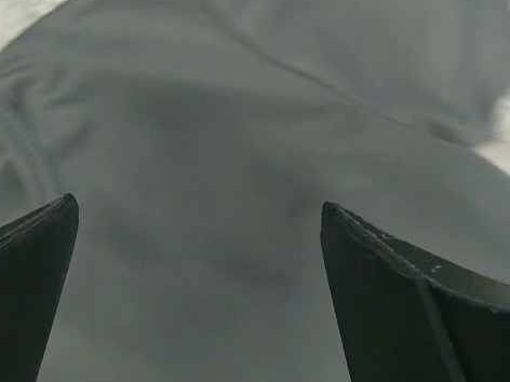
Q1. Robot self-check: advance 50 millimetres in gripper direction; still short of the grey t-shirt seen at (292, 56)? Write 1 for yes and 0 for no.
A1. 1

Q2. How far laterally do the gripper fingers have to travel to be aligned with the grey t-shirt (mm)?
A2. 42 millimetres right

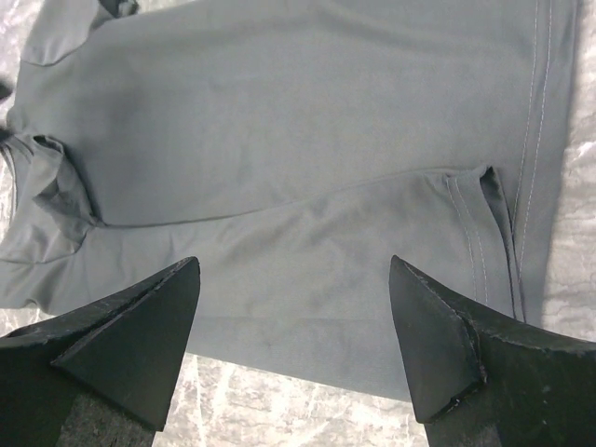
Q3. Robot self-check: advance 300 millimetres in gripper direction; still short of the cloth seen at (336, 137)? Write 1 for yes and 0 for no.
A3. 0

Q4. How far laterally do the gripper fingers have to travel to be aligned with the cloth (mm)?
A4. 26 millimetres right

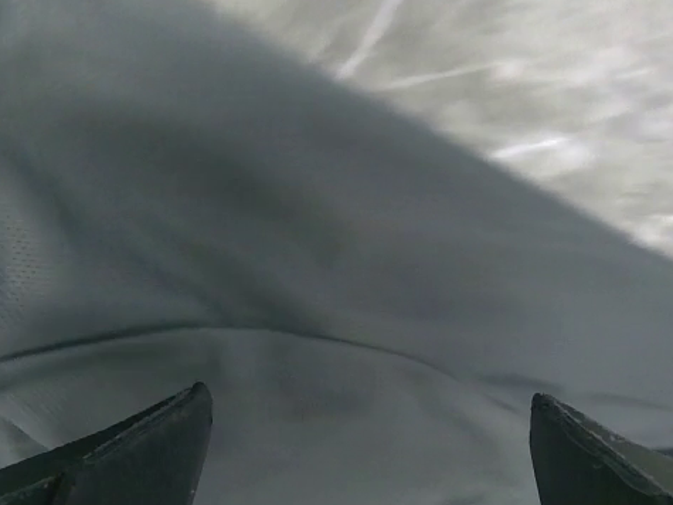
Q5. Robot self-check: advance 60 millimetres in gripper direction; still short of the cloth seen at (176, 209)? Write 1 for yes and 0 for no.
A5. 0

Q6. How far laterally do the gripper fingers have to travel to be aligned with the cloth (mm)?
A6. 54 millimetres left

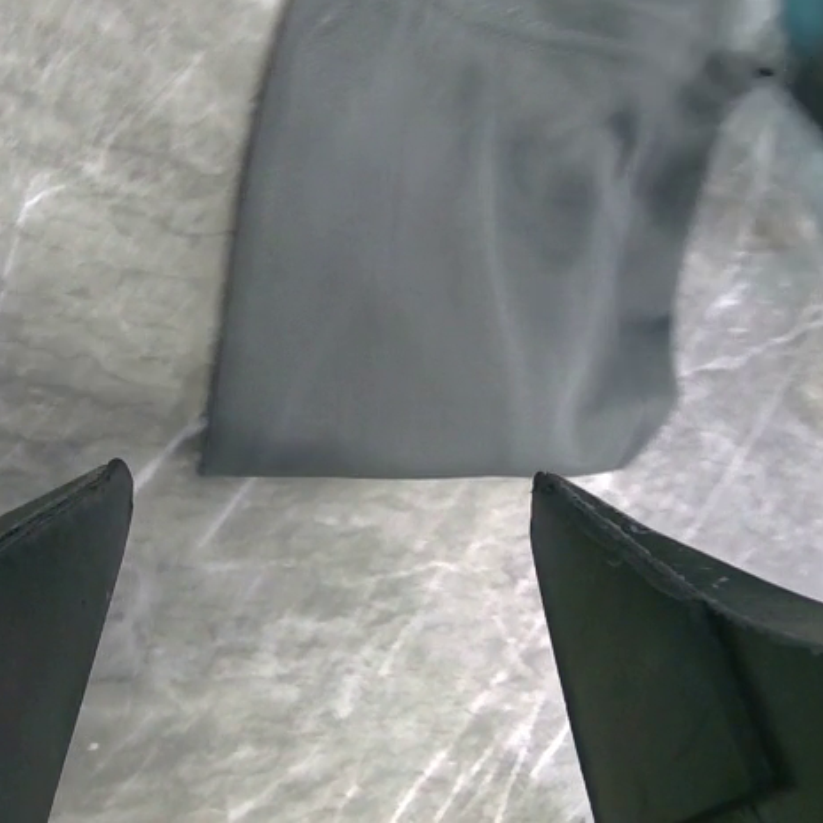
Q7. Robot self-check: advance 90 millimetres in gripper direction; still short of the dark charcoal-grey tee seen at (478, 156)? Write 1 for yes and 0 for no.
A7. 1

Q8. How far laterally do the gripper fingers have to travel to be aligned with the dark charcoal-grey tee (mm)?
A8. 47 millimetres right

